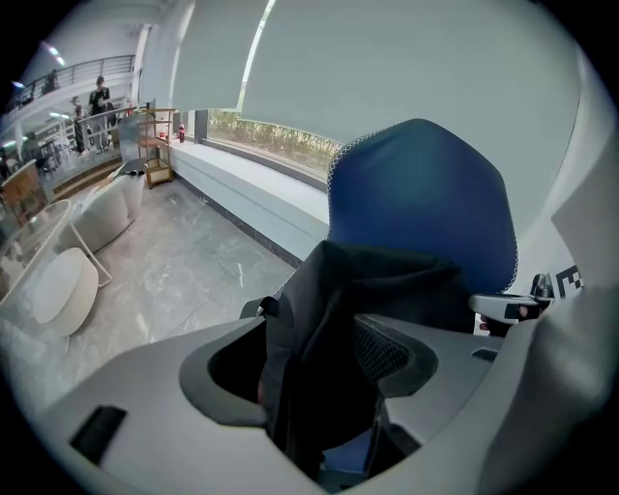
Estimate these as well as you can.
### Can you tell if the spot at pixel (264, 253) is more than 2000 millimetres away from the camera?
no

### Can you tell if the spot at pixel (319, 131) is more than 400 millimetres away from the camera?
yes

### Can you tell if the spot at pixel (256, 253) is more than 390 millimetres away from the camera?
yes

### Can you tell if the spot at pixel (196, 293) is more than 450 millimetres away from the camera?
yes

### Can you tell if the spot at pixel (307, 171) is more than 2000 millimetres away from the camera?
no

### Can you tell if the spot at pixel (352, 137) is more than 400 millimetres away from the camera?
yes

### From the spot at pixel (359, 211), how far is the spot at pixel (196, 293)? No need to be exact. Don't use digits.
seven hundred ninety-one millimetres

